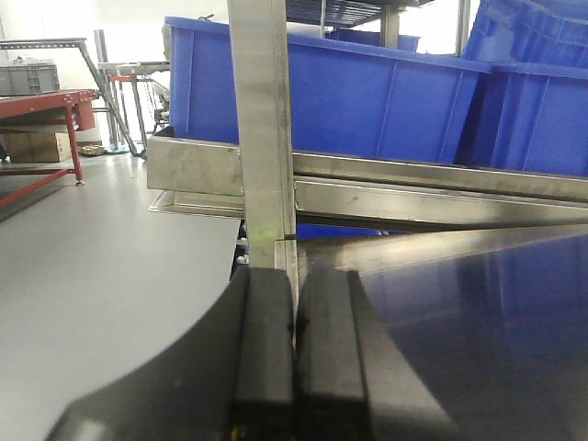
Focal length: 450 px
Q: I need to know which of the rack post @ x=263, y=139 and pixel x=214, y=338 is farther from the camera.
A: rack post @ x=263, y=139
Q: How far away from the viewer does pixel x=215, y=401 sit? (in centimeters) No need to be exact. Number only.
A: 7
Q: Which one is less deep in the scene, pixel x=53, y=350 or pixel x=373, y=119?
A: pixel x=373, y=119
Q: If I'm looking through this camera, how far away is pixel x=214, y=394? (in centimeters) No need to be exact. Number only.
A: 7
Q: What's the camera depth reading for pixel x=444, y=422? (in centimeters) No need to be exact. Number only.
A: 7
